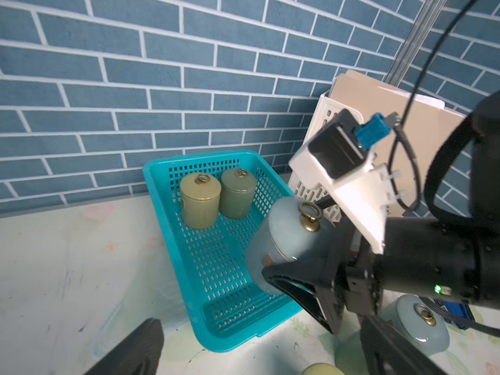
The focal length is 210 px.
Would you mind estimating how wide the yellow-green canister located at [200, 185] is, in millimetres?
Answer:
about 73 millimetres
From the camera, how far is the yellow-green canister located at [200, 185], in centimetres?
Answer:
about 41.1 centimetres
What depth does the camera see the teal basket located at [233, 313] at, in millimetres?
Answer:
about 353 millimetres
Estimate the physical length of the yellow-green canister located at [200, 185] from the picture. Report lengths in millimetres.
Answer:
about 111 millimetres
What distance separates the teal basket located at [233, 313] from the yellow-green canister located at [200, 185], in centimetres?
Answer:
about 22.5 centimetres
